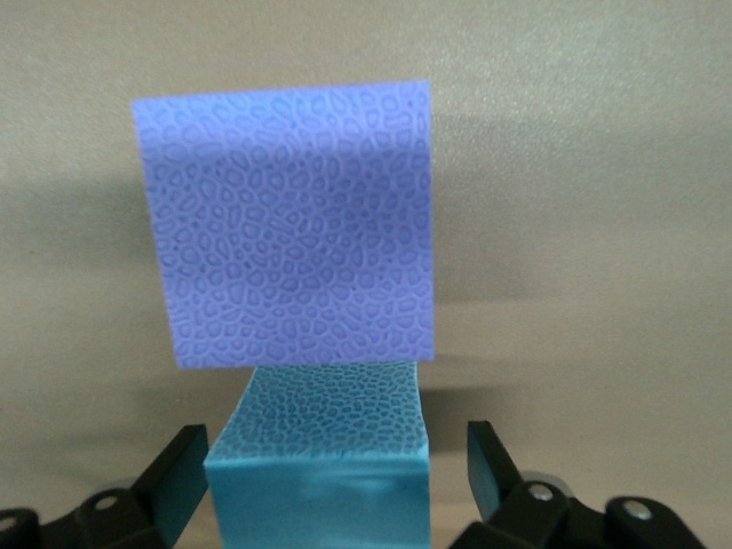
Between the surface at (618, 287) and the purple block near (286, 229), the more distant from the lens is the surface at (618, 287).
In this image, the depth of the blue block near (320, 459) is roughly 0.111 meters.
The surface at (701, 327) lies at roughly 0.164 meters from the camera.
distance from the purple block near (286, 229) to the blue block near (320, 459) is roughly 0.058 meters
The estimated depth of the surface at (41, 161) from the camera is 0.154 meters.
